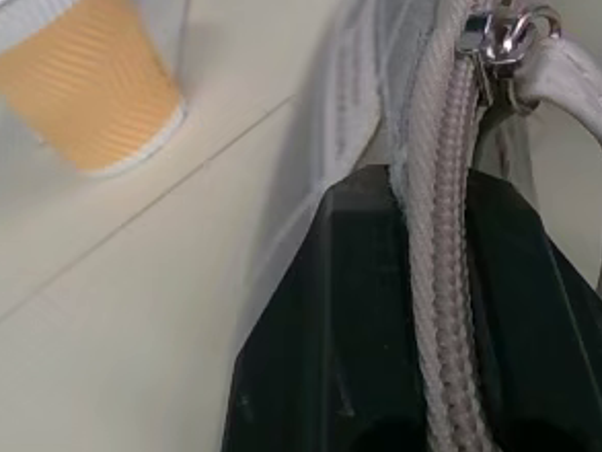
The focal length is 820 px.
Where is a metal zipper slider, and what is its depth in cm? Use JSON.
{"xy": [496, 40], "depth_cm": 8.1}
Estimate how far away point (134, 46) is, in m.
0.321
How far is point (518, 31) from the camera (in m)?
0.082
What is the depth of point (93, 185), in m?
0.328
